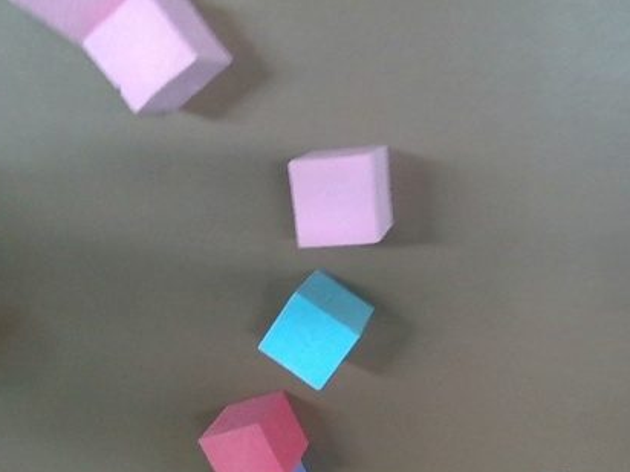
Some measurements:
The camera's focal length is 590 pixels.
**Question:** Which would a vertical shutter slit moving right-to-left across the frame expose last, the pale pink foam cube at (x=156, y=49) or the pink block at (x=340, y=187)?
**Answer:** the pale pink foam cube

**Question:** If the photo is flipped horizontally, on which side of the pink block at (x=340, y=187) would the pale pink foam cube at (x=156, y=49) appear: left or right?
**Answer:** right

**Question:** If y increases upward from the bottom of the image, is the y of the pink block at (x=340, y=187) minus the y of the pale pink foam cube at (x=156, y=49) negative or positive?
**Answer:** negative

